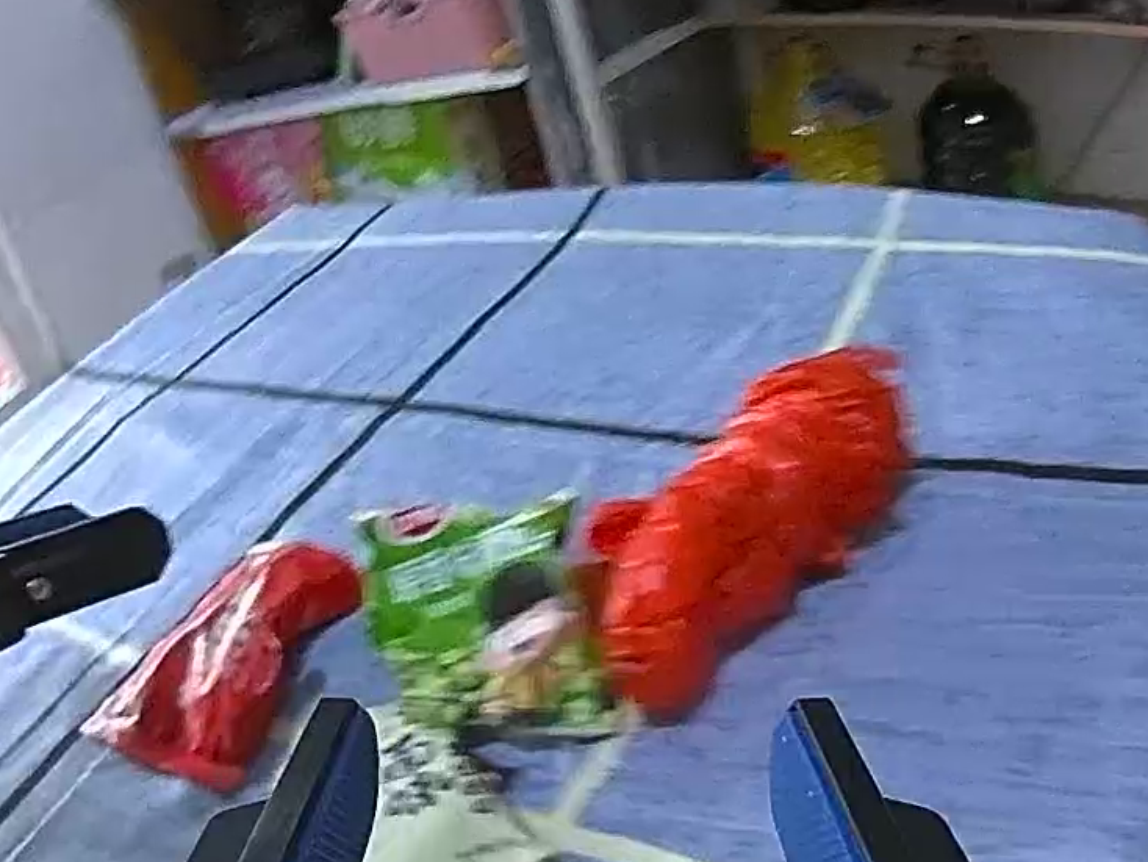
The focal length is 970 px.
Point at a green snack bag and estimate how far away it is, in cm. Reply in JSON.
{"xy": [473, 609], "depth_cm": 25.0}
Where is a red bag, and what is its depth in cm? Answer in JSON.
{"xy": [194, 707], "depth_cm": 26.7}
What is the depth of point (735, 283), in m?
0.41
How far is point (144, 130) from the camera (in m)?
1.25
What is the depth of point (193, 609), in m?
0.30
